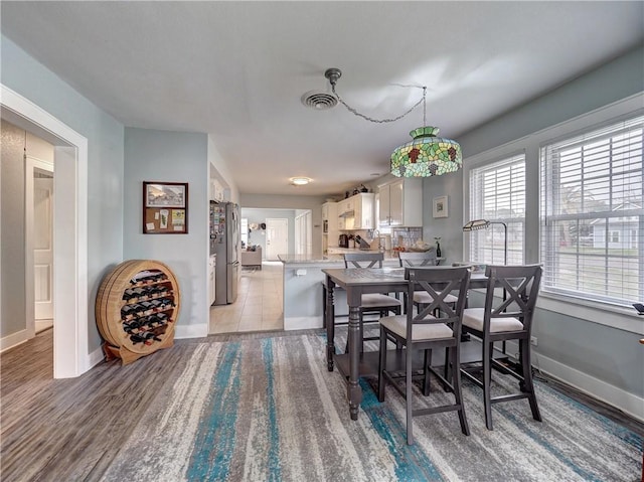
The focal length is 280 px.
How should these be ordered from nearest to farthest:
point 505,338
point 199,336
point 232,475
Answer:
point 232,475 → point 505,338 → point 199,336

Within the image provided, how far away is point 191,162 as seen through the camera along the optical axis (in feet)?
11.1

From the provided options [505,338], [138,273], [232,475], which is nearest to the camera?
[232,475]

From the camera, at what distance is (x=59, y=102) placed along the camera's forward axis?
88.4 inches

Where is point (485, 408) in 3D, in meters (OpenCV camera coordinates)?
(1.04, 1.07, 1.81)

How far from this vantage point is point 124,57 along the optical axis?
6.46 feet

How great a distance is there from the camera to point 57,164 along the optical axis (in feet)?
7.98

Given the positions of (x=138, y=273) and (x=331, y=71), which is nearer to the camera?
(x=331, y=71)

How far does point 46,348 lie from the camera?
306cm

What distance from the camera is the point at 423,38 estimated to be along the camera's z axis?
1.76m

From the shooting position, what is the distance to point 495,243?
10.2 ft

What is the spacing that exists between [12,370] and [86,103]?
251 cm

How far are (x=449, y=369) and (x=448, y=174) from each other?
8.30 feet

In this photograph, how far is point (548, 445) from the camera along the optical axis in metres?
1.65

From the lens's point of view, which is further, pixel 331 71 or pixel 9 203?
pixel 9 203

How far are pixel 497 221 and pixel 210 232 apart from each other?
4.00m

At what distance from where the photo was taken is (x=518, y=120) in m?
2.75

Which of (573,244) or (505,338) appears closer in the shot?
(505,338)

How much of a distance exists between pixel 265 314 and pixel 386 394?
8.72 ft

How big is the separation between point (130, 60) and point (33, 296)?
10.3 ft

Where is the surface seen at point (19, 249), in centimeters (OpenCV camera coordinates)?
(-343, 9, 321)

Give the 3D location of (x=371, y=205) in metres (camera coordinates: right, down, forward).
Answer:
(1.04, -0.74, 5.95)

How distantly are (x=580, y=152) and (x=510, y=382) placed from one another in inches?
76.9
